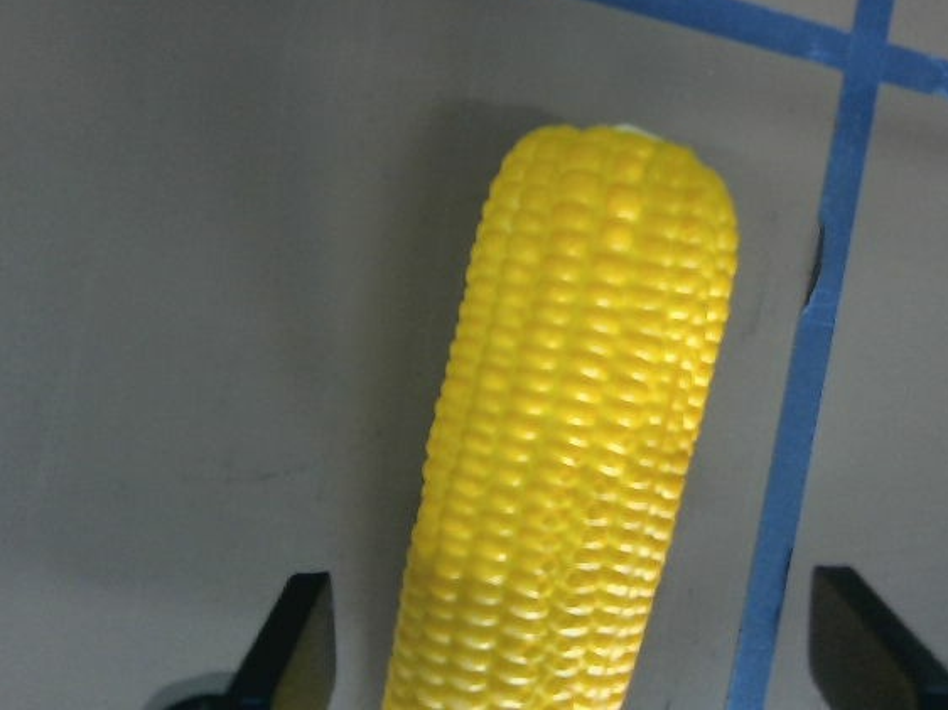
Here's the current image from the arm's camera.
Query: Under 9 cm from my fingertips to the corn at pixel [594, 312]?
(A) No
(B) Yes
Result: (B)
